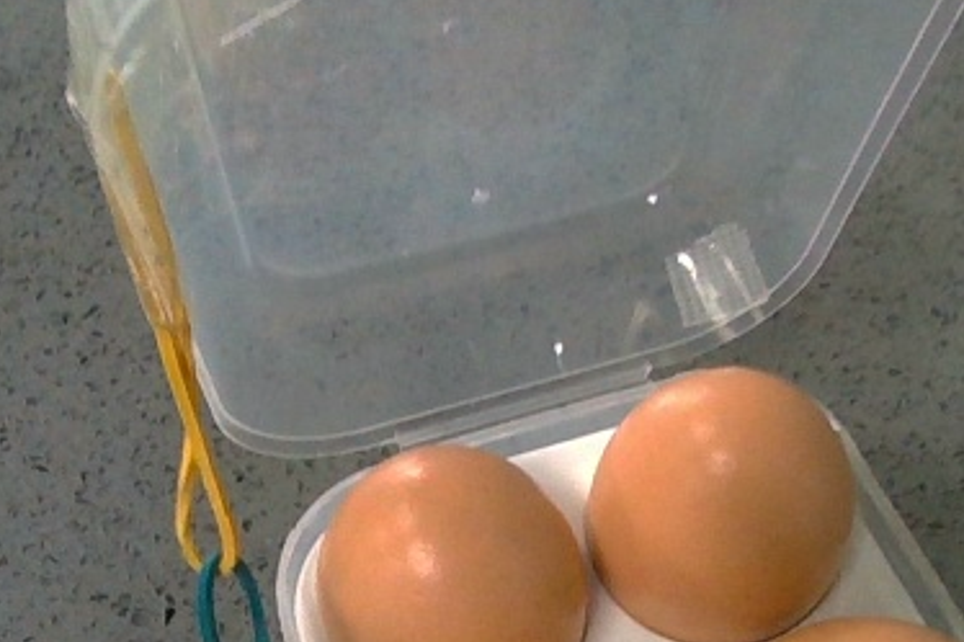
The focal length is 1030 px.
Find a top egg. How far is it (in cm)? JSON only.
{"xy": [454, 578], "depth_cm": 14.2}
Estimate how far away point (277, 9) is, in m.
0.129
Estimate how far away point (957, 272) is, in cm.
25.5
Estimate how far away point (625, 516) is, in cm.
16.0
